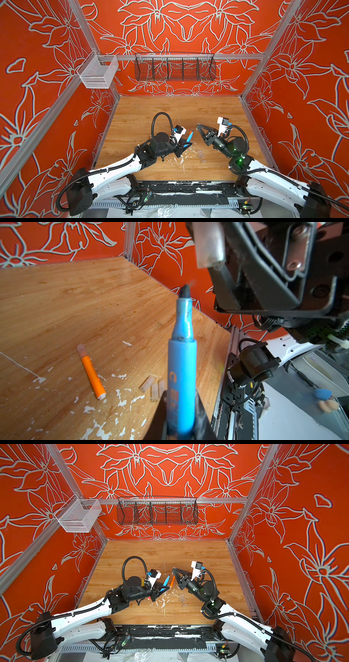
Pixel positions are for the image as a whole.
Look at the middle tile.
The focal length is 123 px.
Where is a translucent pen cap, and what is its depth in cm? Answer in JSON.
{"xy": [208, 242], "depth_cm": 6.1}
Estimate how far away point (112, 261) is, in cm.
61.4
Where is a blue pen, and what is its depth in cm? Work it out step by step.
Pixel: (182, 373)
Opposite edges: (168, 360), (196, 361)
Apparent size = √((196 − 168)² + (361 − 360)²) = 28 px
Physical size ≈ 1.4 cm
Depth = focal length × physical size / apparent size = 123 × 1.4 / 28 = 6.1 cm
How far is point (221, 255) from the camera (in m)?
0.062
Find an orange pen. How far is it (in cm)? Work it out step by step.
Pixel: (92, 374)
Opposite edges: (80, 344), (102, 399)
Apparent size = √((102 − 80)² + (399 − 344)²) = 59 px
Physical size ≈ 13.4 cm
Depth = focal length × physical size / apparent size = 123 × 13.4 / 59 = 27.9 cm
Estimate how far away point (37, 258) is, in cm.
43.3
